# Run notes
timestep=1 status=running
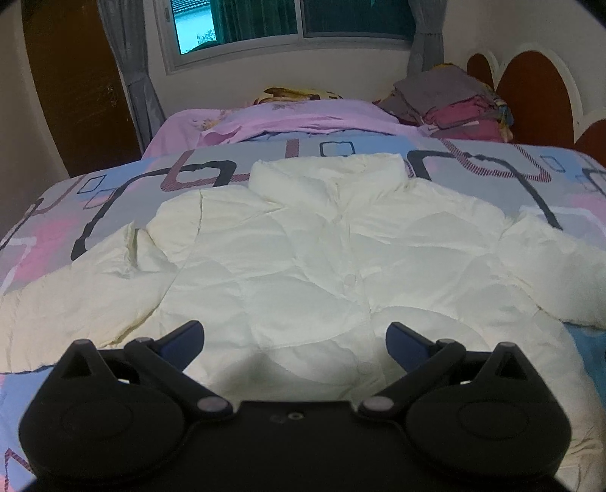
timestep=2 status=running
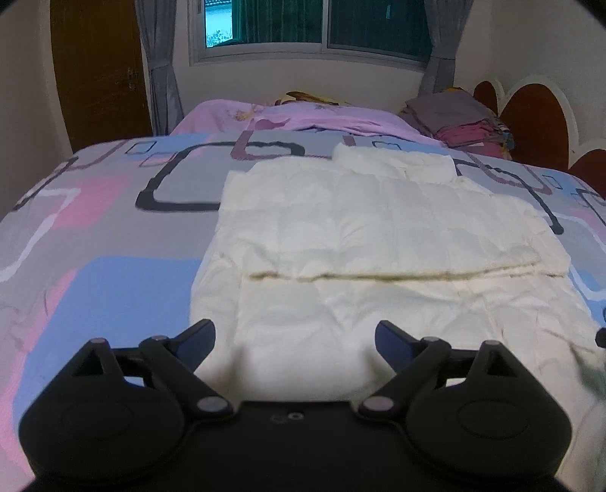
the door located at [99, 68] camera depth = 1.274 metres
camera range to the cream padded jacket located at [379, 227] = 0.295 metres
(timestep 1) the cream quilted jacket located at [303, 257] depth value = 0.295 metres
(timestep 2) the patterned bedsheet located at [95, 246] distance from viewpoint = 0.307 metres
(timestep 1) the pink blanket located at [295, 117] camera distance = 0.671 metres
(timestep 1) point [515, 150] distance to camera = 0.492 metres
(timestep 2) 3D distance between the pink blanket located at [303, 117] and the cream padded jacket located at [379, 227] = 0.569 metres
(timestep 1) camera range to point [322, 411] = 0.058 metres
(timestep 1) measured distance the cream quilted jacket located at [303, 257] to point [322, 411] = 0.239 metres
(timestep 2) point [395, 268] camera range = 0.260 metres
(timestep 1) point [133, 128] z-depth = 1.578 metres
